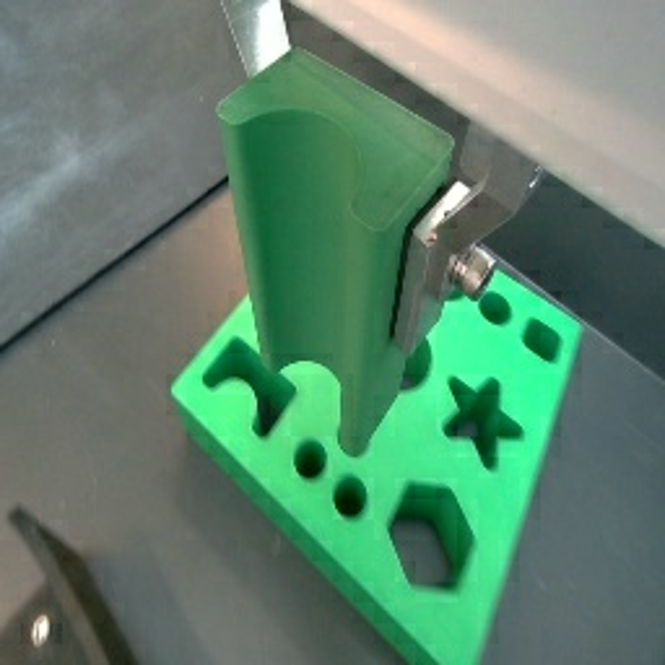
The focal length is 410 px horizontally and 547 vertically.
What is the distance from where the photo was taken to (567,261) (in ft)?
1.26

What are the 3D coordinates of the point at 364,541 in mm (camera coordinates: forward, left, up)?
(245, -24, -95)

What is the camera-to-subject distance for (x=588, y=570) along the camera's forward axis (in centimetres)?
28.9

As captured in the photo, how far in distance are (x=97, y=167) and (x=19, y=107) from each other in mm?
69

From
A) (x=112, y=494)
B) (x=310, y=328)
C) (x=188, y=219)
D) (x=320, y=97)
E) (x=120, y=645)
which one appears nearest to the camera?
(x=320, y=97)

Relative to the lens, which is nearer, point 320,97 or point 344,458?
point 320,97

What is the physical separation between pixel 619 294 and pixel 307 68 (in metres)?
0.37

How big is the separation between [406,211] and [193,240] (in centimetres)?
36.1

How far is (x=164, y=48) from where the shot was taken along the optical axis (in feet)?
1.41

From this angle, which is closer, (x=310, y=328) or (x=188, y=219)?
(x=310, y=328)

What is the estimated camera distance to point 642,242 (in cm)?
34.1

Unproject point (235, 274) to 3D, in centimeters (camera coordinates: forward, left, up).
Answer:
(40.4, 8.9, 4.4)

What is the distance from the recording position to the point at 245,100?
0.393 feet

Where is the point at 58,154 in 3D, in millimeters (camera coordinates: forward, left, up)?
(377, 250, 125)

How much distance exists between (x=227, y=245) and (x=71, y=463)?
0.673ft

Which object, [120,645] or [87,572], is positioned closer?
[120,645]

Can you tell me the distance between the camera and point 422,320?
4.88 inches

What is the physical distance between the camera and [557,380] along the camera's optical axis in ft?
0.99

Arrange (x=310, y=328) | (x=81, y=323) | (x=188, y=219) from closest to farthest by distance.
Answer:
(x=310, y=328), (x=81, y=323), (x=188, y=219)

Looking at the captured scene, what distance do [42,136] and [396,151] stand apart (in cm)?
39.6

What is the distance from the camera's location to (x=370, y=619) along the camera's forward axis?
264mm

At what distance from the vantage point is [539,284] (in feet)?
1.34

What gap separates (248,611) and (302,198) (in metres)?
0.23
